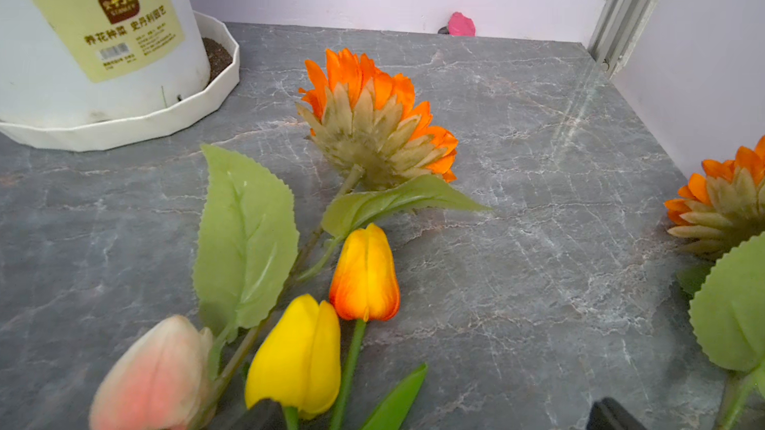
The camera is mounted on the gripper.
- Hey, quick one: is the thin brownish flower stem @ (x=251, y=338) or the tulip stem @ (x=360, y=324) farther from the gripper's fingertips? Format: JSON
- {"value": "thin brownish flower stem"}
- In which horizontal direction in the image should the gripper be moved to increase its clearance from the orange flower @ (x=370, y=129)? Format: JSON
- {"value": "right"}
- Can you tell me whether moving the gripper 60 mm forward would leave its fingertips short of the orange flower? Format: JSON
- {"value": true}
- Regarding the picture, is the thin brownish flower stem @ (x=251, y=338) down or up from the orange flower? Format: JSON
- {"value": "down"}
